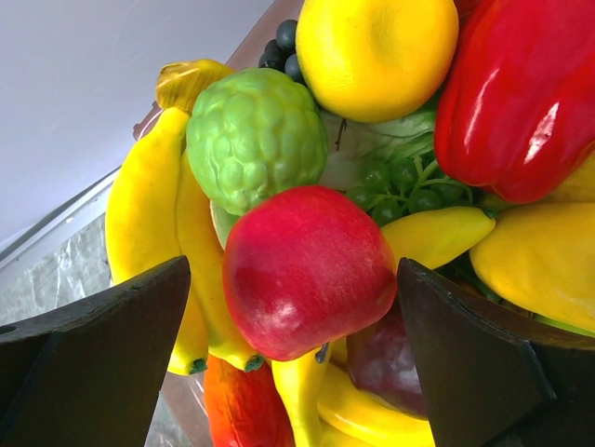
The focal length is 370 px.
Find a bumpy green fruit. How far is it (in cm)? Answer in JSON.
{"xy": [257, 144], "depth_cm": 16.3}
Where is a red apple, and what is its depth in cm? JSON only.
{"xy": [310, 269], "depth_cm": 13.8}
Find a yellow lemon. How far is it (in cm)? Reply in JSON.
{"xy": [375, 58], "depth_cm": 15.5}
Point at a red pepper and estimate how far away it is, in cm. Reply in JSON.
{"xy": [515, 120], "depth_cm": 14.2}
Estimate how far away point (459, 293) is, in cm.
10.4
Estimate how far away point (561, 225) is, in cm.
15.7
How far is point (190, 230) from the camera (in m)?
0.227
